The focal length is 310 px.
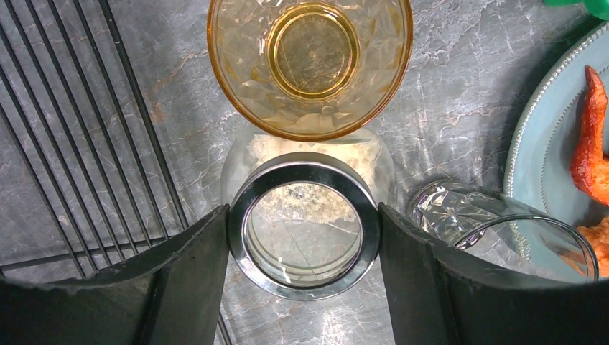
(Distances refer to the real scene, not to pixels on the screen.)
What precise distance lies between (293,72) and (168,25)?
9.0 cm

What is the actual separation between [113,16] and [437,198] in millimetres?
254

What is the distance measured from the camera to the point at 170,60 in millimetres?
214

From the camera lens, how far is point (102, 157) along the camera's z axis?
0.24 meters

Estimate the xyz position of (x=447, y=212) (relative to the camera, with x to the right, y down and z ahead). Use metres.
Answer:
(0.086, 0.025, 0.191)

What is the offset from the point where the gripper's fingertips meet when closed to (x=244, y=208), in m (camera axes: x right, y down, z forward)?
(-0.025, -0.004, -0.017)

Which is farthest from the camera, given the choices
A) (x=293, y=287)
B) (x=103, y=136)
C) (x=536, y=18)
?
(x=103, y=136)

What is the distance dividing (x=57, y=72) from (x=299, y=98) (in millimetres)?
175

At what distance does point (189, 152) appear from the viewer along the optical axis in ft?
0.77

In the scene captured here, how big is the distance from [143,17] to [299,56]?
0.354 ft

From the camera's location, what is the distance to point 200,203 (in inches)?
9.70

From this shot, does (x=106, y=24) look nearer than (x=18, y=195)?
Yes

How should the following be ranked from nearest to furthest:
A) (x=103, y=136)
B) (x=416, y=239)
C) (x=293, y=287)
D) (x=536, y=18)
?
1. (x=416, y=239)
2. (x=293, y=287)
3. (x=536, y=18)
4. (x=103, y=136)

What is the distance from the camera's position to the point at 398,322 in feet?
0.38

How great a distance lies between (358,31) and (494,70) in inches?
3.80

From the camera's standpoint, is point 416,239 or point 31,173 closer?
point 416,239

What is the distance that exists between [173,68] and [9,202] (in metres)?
0.18

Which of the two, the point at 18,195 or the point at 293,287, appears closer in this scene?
the point at 293,287

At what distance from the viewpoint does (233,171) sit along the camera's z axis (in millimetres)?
235

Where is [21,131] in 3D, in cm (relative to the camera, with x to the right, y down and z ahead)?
(-21.9, -3.1, 23.2)

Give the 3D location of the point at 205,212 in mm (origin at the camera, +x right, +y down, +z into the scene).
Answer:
(-84, 32, 249)

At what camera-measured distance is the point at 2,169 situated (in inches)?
9.52

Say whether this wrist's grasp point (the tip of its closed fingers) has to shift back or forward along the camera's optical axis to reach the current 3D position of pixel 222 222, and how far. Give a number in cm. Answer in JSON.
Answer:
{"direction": "back", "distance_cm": 2.2}

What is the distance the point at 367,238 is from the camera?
0.449ft

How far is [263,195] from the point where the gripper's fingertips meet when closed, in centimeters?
2.7

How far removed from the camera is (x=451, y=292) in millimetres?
75

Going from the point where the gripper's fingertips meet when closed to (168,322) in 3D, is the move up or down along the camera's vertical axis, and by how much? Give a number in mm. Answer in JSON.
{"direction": "down", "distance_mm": 18}
